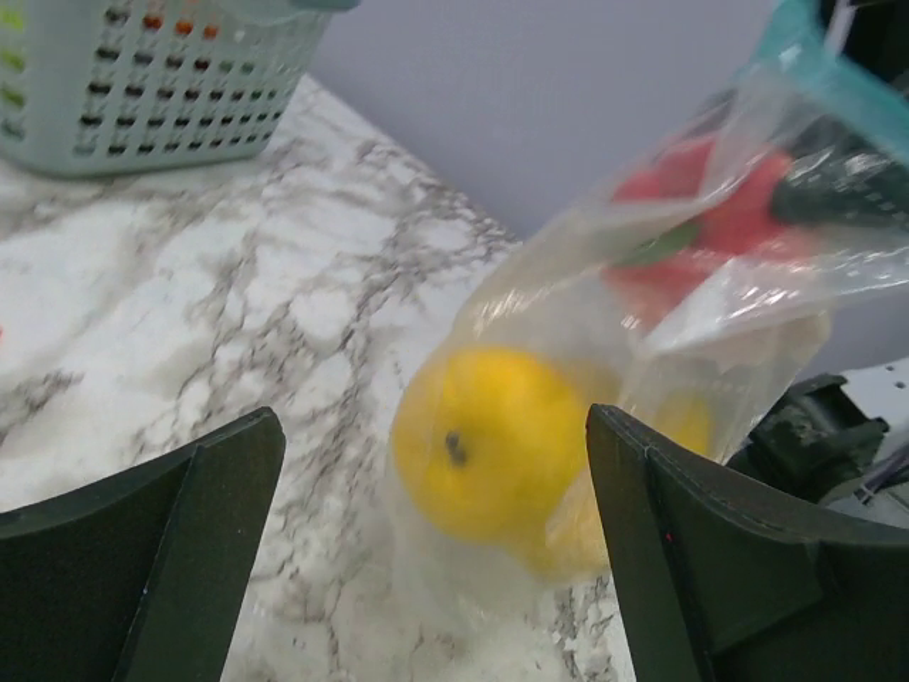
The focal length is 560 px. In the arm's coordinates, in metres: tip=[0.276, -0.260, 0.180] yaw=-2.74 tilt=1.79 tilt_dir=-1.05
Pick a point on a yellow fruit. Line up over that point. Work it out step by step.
Yellow fruit: pixel (487, 429)
Spot straight below the gripper: (257, 668)
Offset right in the image: about 0.032 m
Offset up in the image: about 0.031 m
Image right, in the arm's axes = (cos(yaw), sin(yaw)) = (cos(-2.74), sin(-2.74)) = (-0.920, -0.391)
Image up, in the arm's axes = (-sin(yaw), cos(yaw)) = (0.391, -0.920)
Move = offset right * image right + offset up * image up = 0.032 * (-0.920, -0.391) + 0.031 * (0.391, -0.920) = (-0.017, -0.041) m
Goal = tip + move = (0.276, -0.260) + (-0.017, -0.041) = (0.259, -0.301) m
Length of the move = sqrt((-0.017)^2 + (-0.041)^2) = 0.044 m
Already lined up (within 0.02 m)? 0.044 >= 0.02, so no
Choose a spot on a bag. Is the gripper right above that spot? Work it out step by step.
Bag: pixel (673, 299)
Spot straight below the gripper: (257, 668)
Offset right in the image: about 0.070 m
Offset up in the image: about 0.056 m
Image right, in the arm's axes = (cos(yaw), sin(yaw)) = (cos(-2.74), sin(-2.74)) = (-0.920, -0.391)
Image up, in the arm's axes = (-sin(yaw), cos(yaw)) = (0.391, -0.920)
Move = offset right * image right + offset up * image up = 0.070 * (-0.920, -0.391) + 0.056 * (0.391, -0.920) = (-0.043, -0.079) m
Goal = tip + move = (0.276, -0.260) + (-0.043, -0.079) = (0.233, -0.339) m
Length of the move = sqrt((-0.043)^2 + (-0.079)^2) = 0.090 m
Lined up (within 0.02 m)? 0.090 >= 0.02, so no
